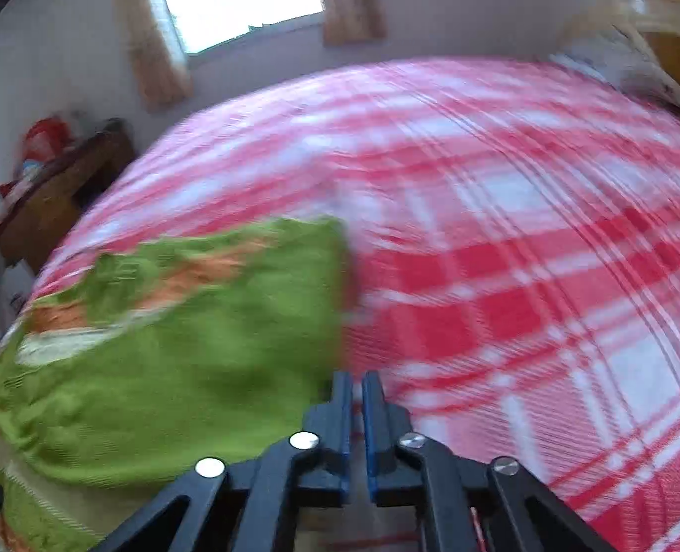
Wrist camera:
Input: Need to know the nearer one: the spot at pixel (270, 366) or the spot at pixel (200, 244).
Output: spot at pixel (270, 366)
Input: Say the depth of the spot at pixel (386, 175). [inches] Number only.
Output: 10.2
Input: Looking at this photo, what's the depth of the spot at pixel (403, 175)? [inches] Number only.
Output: 10.0
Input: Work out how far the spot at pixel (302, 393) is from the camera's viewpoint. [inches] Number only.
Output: 4.9
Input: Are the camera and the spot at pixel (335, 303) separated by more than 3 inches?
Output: yep
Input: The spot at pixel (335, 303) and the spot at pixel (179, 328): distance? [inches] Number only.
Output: 3.9
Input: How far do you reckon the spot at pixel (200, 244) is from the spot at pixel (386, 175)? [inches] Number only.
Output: 6.8
